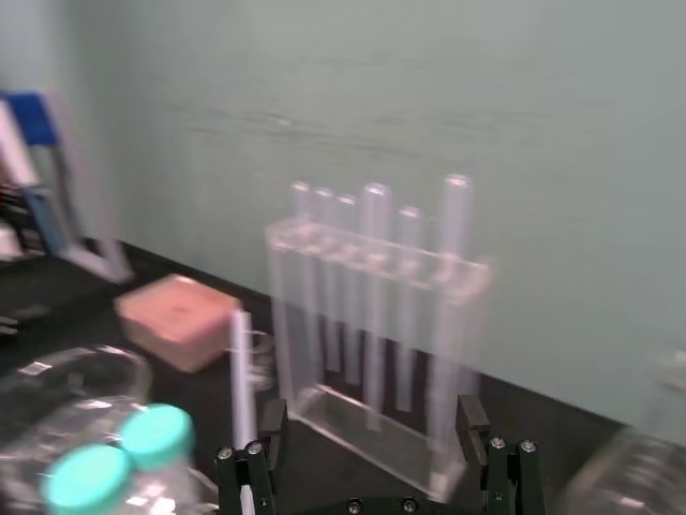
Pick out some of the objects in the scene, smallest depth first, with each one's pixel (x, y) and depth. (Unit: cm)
bottle with turquoise cap: [89, 480]; 19.8 cm
bottle with turquoise cap: [158, 440]; 21.9 cm
clear glass flask: [642, 471]; 23.6 cm
white plastic stick: [411, 218]; 24.6 cm
white plastic stick: [376, 204]; 25.4 cm
white plastic stick: [347, 208]; 27.6 cm
white plastic stick: [326, 203]; 28.9 cm
clear glass beaker: [54, 405]; 29.0 cm
white plastic stick: [441, 400]; 29.4 cm
clear test tube rack: [376, 330]; 29.9 cm
white plastic stick: [301, 190]; 30.0 cm
clear glass beaker: [263, 365]; 42.1 cm
pink box: [184, 322]; 44.6 cm

